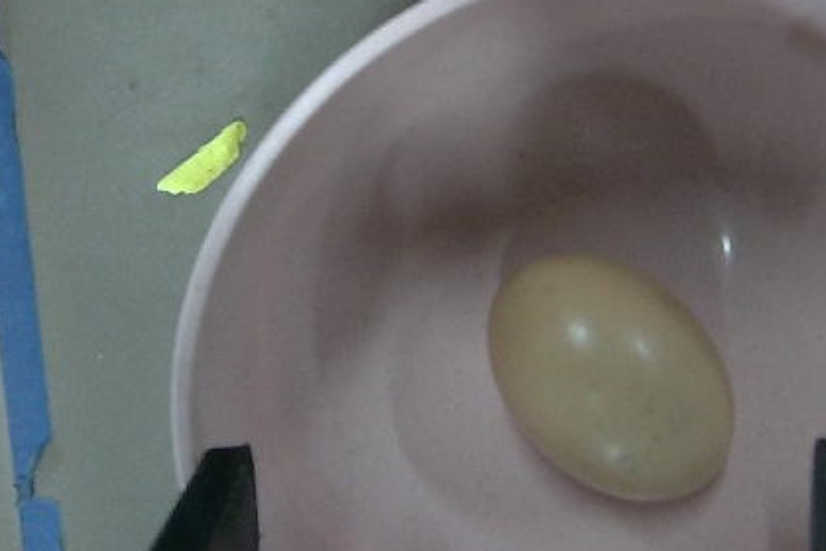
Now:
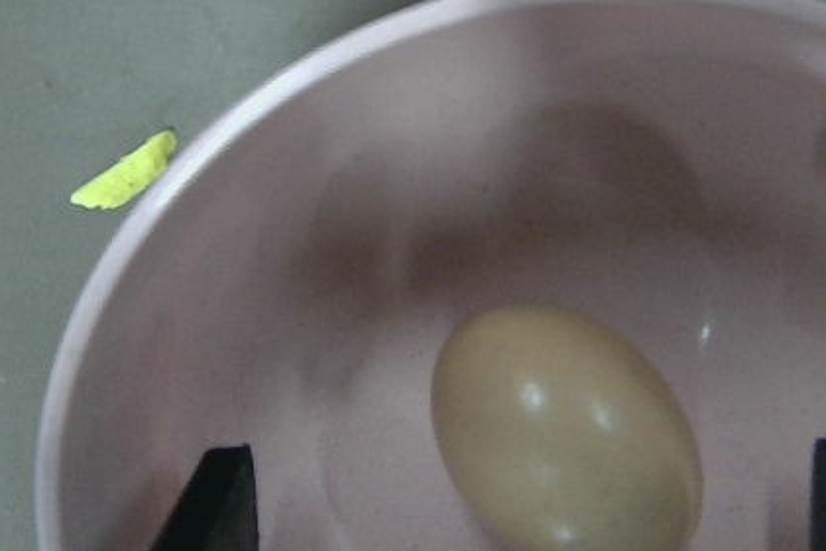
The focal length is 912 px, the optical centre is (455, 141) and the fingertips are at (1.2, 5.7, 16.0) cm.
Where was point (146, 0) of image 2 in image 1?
[216, 7]
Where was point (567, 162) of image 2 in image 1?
[592, 124]
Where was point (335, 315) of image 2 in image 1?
[399, 276]
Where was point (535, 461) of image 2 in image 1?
[583, 390]
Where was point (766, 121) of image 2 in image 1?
[763, 69]
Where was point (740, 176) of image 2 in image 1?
[747, 124]
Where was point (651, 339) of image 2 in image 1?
[680, 279]
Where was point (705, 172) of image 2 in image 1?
[715, 124]
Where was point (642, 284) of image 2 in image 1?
[667, 230]
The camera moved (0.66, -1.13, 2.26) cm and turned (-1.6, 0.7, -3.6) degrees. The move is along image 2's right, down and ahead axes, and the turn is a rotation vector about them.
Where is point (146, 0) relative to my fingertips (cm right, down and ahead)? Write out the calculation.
Same point in image 1: (216, 7)
Lens distortion: small
Without the rotation = (216, 7) rotated by (1.6, -0.7, 3.6) degrees = (213, -35)
Shift in x = 213 - 146 = 67 px
Pixels from centre = 213 - 455 = -242 px
Depth = (focal length * move right - pixels from centre * move ahead) / shift = (912 * 0.66 - (-242) * 2.26) / 67 = (601.92 - (-546.92)) / 67 = 1148.84 / 67 = 17.1 cm
Right of the camera = (x - centre x) * depth / focal length = (146 - 455) * 17.1 / 912 = -5.8 cm
Down from the camera = (y - centre y) * depth / focal length = (0 - 141) * 17.1 / 912 = -2.6 cm
From the fingertips = (right, down, depth) - fingertips = (-5.8, -2.6, 17.1) - (1.2, 5.7, 16.0) = (-7.0, -8.3, 1.1) cm
Between the fingers? no
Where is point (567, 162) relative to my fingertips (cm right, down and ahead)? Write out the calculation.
Same point in image 1: (592, 124)
Lens distortion: small
Without the rotation = (592, 124) rotated by (1.6, -0.7, 3.6) degrees = (582, 107)
Shift in y = 107 - 162 = -55 px
Pixels from centre = 107 - 141 = -34 px
Depth = (focal length * move down - pixels from centre * move ahead) / shift = (912 * (-1.13) - (-34) * 2.26) / (-55) = (-1030.56 - (-76.84)) / (-55) = -953.72 / (-55) = 17.3 cm
Right of the camera = (x - centre x) * depth / focal length = (567 - 455) * 17.3 / 912 = 2.1 cm
Down from the camera = (y - centre y) * depth / focal length = (162 - 141) * 17.3 / 912 = 0.4 cm
From the fingertips = (right, down, depth) - fingertips = (2.1, 0.4, 17.3) - (1.2, 5.7, 16.0) = (0.9, -5.3, 1.3) cm
Between the fingers? no
